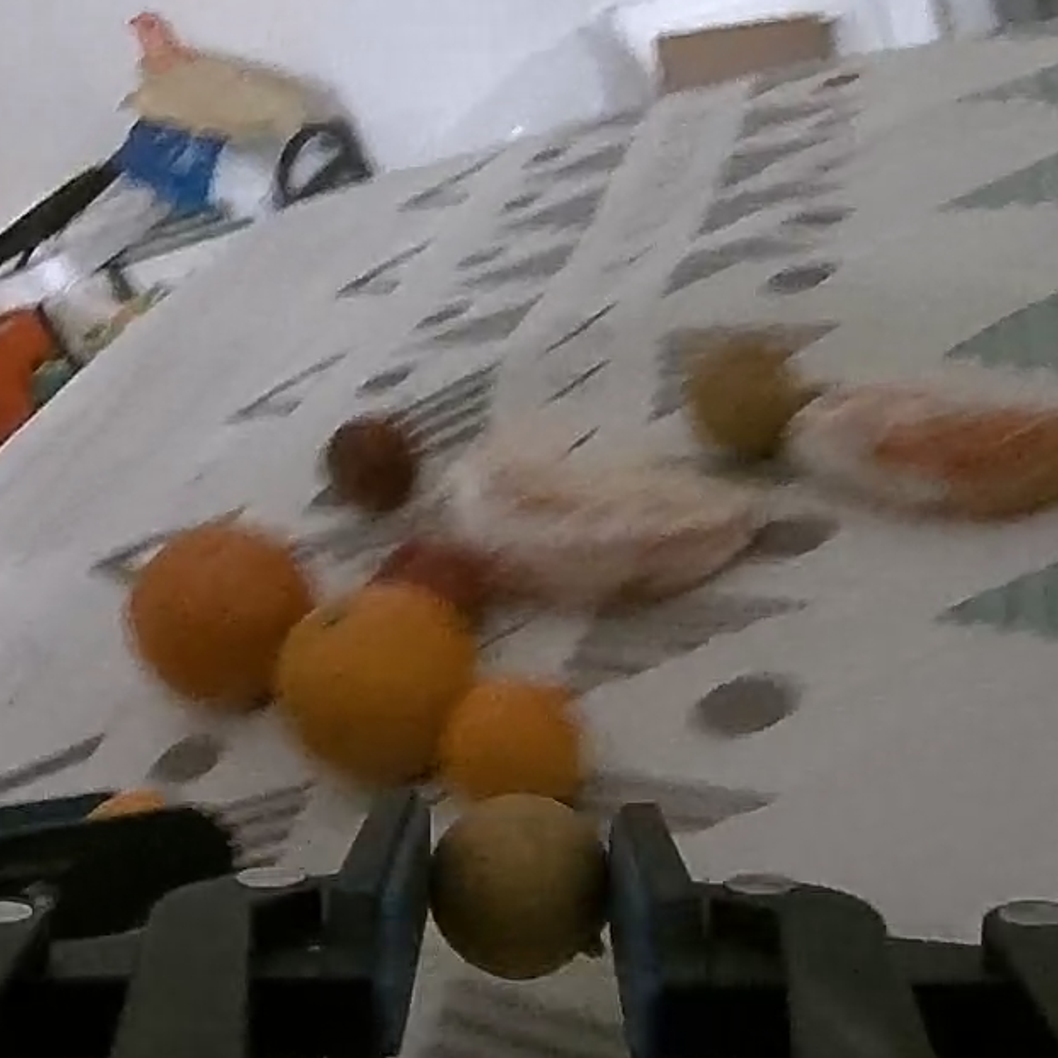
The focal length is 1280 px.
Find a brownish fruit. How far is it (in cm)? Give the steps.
Pixel: (514, 868)
Opposite edges: (517, 796), (517, 980)
Size in pixels = 980 - 796 = 184 px
Actual size ≈ 1.9 cm
Distance from the camera = focal length * actual size / size in pixels = 1280 * 1.9 / 184 = 13.2 cm
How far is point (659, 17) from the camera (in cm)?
164.5
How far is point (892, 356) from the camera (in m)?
0.281
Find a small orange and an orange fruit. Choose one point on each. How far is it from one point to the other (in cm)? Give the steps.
Small orange: pixel (514, 737), depth ≈ 20.7 cm
Orange fruit: pixel (373, 676), depth ≈ 22.4 cm
Difference across the image ≈ 2.6 cm
Depth difference = 22.4 - 20.7 = 1.7 cm
Total distance = sqrt(difference across the image^2 + depth difference^2) = sqrt(2.6^2 + 1.7^2) = 3.1 cm
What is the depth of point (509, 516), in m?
0.263
